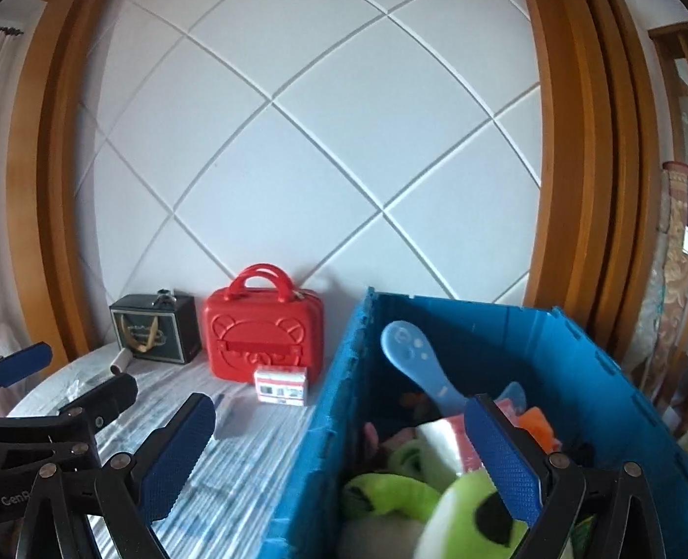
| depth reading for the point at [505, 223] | 71.4 cm. |
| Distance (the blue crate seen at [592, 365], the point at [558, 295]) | 40.1 cm. |
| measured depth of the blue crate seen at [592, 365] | 32.1 cm. |
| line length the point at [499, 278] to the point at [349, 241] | 42.1 cm. |
